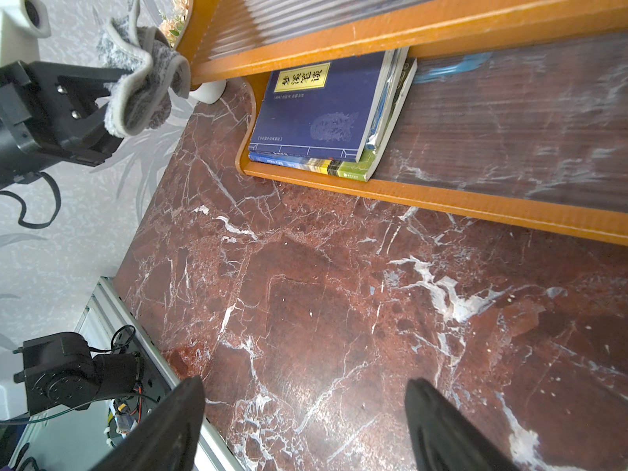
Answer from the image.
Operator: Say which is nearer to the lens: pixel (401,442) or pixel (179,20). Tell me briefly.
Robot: Looks like pixel (401,442).
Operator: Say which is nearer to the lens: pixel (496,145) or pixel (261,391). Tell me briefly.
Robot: Looks like pixel (496,145).
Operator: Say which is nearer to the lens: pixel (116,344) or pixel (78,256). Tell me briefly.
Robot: Looks like pixel (116,344).
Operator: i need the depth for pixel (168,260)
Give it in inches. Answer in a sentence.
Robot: Its depth is about 20 inches.
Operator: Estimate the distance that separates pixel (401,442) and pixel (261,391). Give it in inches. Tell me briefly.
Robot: 6 inches or so.
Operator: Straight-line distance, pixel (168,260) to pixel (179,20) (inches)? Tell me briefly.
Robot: 16 inches
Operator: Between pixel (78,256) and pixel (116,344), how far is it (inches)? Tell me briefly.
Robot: Just about 10 inches.
